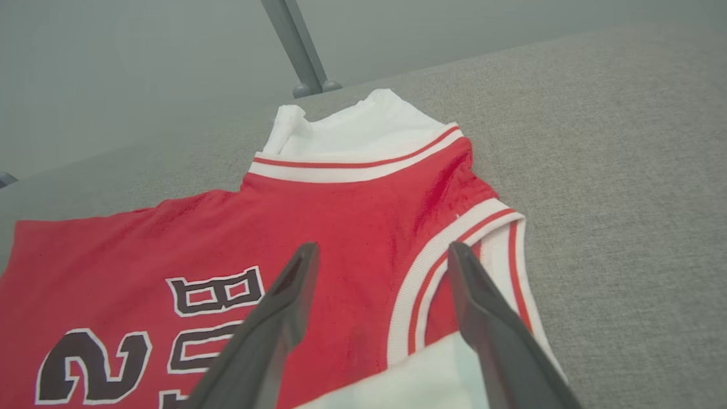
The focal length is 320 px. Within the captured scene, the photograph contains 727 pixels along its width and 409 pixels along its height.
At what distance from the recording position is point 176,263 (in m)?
0.209

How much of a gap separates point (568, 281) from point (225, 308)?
17.9 cm

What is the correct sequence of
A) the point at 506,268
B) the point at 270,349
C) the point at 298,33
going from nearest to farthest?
the point at 270,349
the point at 506,268
the point at 298,33

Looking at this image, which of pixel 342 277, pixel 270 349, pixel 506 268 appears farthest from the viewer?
pixel 342 277

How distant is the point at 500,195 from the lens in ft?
0.602

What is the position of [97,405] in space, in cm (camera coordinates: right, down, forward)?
(-14.4, 10.8, 16.6)

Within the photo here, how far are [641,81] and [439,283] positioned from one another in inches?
8.77

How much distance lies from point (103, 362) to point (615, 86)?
1.260ft

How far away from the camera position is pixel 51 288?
0.234 m

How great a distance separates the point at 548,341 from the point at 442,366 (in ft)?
0.162

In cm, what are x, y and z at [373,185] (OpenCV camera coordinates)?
(0.7, -1.2, 20.5)

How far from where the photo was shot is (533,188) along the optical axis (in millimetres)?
181

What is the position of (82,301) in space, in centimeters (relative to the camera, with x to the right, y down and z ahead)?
(-19.1, 6.6, 21.5)

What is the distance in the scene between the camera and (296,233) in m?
0.196

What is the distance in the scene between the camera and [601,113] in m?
0.209

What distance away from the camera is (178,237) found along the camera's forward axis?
224mm

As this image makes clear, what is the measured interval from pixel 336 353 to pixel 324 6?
556mm

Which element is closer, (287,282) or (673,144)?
(287,282)

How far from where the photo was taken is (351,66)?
610mm

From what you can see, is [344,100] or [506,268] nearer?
[506,268]

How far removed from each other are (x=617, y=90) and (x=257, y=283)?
0.278 meters

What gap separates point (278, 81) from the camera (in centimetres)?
66.2

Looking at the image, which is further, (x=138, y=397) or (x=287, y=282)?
(x=138, y=397)
